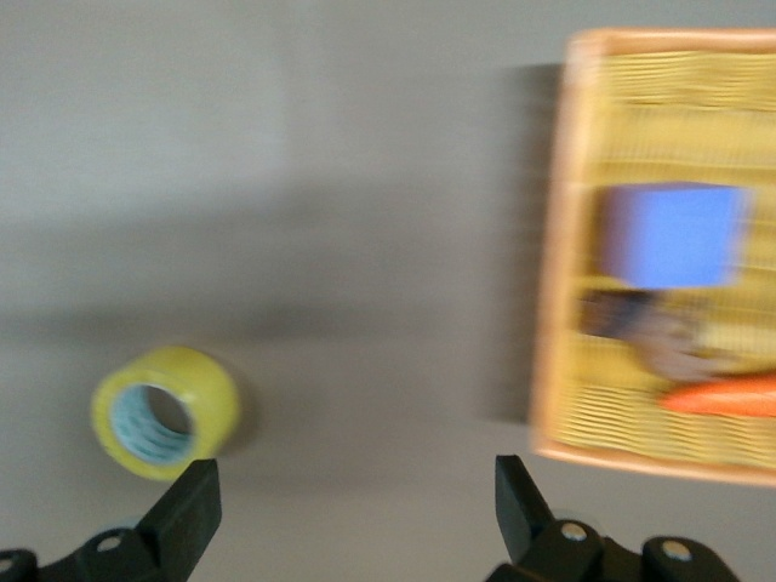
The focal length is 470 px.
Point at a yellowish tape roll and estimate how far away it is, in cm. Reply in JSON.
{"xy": [154, 451], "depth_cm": 41.9}
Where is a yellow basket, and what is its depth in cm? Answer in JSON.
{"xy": [663, 106], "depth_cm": 31.5}
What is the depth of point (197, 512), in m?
0.131
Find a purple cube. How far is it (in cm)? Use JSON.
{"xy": [672, 233], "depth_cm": 28.8}
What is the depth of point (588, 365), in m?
0.375
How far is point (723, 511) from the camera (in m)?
0.398
